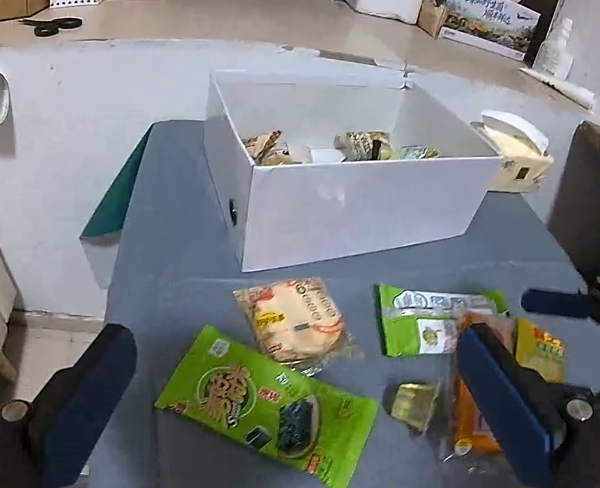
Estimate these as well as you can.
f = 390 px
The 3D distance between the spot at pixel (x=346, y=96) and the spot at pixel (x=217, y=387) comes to 39.7 centimetres.
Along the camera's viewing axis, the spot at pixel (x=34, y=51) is 41.6 centimetres out.
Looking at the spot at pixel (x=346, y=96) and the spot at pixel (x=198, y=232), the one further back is the spot at pixel (x=346, y=96).
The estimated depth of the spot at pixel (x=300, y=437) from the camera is 25.0 centimetres.
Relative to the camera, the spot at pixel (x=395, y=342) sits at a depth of 32.6 centimetres.
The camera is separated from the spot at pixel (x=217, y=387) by 26.7 centimetres.
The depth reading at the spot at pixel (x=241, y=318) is 32.9 centimetres.
